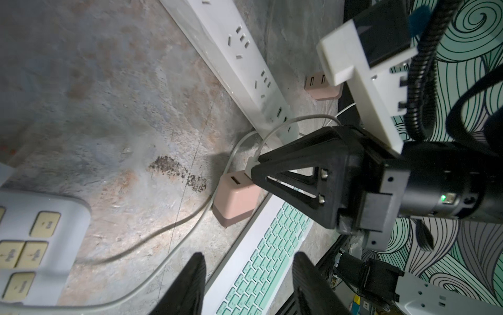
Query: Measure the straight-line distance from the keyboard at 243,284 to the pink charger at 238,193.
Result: 14.4 cm
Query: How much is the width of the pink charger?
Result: 4.4 cm
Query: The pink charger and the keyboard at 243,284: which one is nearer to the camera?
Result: The pink charger
